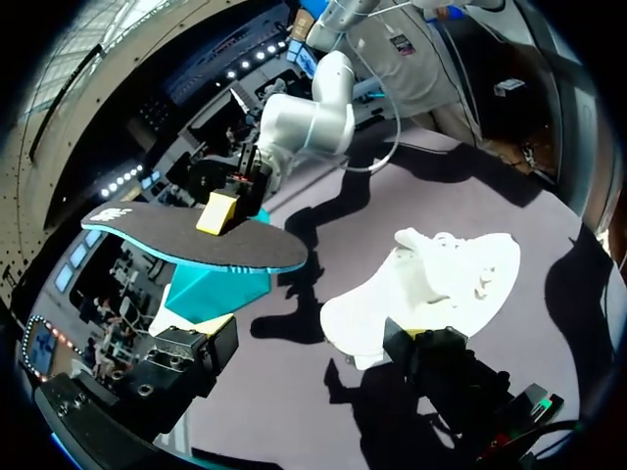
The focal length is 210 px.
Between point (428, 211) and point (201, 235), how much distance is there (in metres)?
0.39

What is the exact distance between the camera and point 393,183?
47.8cm

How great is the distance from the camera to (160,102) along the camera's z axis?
372.9cm

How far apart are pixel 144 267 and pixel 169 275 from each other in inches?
58.59

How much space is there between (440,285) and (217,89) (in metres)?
6.34

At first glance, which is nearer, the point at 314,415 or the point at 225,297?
the point at 314,415

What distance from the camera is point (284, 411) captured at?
253 millimetres

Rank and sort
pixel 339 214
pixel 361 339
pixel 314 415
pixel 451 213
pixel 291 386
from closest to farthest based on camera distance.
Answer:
1. pixel 361 339
2. pixel 314 415
3. pixel 291 386
4. pixel 451 213
5. pixel 339 214

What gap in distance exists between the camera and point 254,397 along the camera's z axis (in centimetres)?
29.8

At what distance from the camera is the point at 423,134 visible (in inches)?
21.53

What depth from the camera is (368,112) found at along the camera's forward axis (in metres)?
3.34

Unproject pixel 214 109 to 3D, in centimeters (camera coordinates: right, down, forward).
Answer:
(-271.7, -364.2, 448.3)

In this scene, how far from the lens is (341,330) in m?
0.21

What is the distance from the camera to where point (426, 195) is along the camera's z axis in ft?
1.29

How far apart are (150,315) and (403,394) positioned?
458.9cm

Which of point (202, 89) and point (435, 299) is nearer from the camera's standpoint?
point (435, 299)

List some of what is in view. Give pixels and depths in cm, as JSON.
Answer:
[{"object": "shoe", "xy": [432, 283], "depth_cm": 14.3}, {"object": "insole", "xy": [196, 244], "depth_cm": 13.6}]

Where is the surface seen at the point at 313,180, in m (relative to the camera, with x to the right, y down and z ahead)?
(0.009, -0.215, 0.737)
